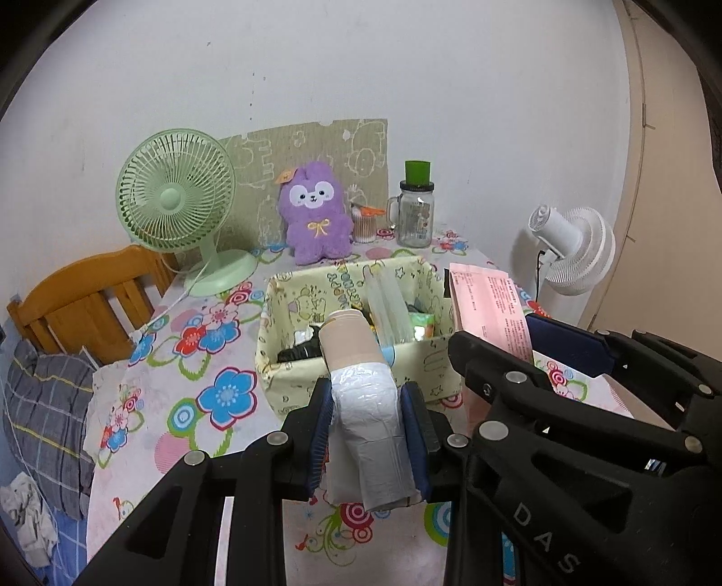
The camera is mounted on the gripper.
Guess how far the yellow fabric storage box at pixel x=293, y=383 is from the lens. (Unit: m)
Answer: 0.214
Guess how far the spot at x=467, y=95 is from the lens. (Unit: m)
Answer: 0.495
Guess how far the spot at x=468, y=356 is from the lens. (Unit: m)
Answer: 0.108
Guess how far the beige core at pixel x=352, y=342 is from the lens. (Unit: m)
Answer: 0.125
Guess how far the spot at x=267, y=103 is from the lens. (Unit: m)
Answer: 0.435
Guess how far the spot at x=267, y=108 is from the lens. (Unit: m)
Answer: 0.442
